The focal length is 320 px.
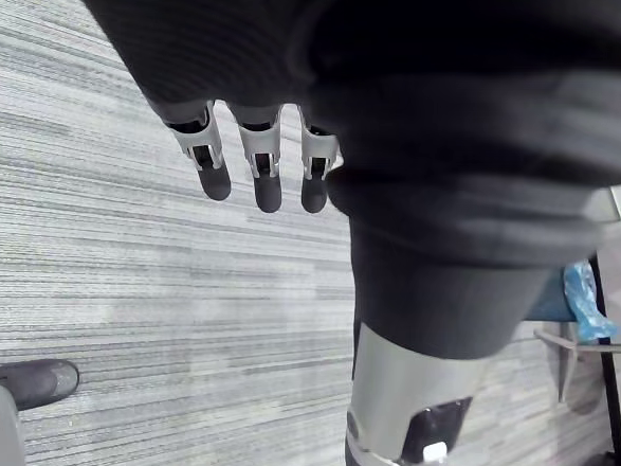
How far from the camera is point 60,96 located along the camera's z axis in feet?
1.820

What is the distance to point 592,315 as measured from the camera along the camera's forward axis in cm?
86.0

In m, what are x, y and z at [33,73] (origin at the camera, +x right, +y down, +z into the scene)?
(-0.441, -0.252, 0.542)

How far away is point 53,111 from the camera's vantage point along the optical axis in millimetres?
546

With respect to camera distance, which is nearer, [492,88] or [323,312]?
[492,88]

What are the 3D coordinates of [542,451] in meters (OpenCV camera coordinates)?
(0.871, 0.822, 1.099)

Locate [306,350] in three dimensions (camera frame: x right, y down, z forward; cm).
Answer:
(-1.0, 25.9, 68.7)

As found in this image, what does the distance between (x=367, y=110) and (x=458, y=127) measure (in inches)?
0.60

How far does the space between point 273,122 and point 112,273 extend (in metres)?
0.526

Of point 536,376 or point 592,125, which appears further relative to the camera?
point 536,376

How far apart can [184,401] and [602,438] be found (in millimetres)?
1970

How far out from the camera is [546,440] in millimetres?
1131

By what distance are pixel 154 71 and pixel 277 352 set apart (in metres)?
0.642

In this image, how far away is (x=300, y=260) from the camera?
72.4 centimetres

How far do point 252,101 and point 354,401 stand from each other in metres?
0.087

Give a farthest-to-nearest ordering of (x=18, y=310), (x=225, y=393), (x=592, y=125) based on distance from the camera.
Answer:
1. (x=225, y=393)
2. (x=18, y=310)
3. (x=592, y=125)

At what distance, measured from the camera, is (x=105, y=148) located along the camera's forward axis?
0.572m

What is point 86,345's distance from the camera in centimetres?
50.4

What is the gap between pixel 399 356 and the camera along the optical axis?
0.070m

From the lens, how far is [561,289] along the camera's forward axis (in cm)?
92.8

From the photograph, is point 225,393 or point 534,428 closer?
point 225,393

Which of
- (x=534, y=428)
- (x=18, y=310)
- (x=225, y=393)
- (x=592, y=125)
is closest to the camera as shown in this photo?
(x=592, y=125)

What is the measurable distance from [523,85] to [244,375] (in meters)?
0.662
